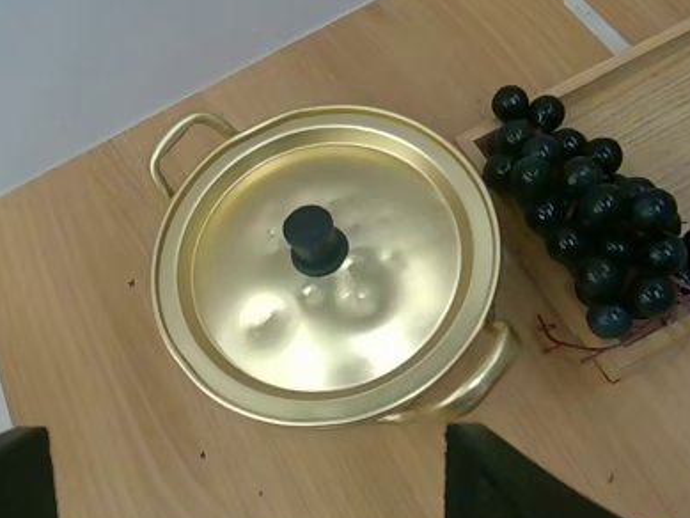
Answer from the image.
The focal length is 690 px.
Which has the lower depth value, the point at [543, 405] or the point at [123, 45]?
the point at [543, 405]

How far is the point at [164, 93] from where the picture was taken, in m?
~0.476 m

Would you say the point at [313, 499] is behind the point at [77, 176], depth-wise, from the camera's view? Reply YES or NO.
NO

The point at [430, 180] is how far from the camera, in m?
~0.345 m

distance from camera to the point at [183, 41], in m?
~0.450 m

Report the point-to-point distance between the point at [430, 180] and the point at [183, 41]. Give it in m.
~0.209 m

